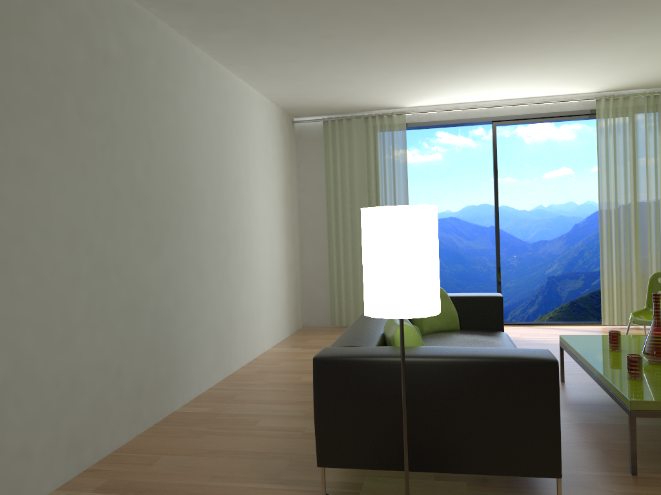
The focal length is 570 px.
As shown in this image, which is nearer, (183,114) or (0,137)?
(0,137)

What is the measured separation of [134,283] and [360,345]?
1.52 meters

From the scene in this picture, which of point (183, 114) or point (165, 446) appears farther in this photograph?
point (183, 114)

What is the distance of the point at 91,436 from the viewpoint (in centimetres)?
297

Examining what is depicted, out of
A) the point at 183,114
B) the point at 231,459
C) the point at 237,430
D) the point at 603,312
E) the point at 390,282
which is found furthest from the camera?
the point at 603,312

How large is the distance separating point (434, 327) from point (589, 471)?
5.87 ft

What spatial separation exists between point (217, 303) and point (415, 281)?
291 centimetres

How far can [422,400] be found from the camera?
93.2 inches

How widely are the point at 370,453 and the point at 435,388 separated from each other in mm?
399

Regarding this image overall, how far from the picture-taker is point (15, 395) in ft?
8.08

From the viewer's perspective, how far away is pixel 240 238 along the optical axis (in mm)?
5186

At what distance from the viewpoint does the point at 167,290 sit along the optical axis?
382 cm

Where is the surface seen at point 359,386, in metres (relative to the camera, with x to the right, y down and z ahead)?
(0.12, 0.59, 2.42)

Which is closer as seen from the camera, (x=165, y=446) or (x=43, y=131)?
(x=43, y=131)

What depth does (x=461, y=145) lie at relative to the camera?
42.1 ft

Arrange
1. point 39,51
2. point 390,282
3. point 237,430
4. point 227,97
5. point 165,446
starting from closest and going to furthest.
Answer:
1. point 390,282
2. point 39,51
3. point 165,446
4. point 237,430
5. point 227,97

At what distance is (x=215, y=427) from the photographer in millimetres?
3504

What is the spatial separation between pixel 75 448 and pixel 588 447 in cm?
260

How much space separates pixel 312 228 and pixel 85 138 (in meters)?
4.37

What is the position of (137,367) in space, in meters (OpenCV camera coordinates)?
(-1.15, 0.72, 3.43)

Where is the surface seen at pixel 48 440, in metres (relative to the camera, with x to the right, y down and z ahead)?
(-1.31, 0.90, 2.65)

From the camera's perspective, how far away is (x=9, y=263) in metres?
2.45

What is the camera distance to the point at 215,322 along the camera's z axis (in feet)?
15.0
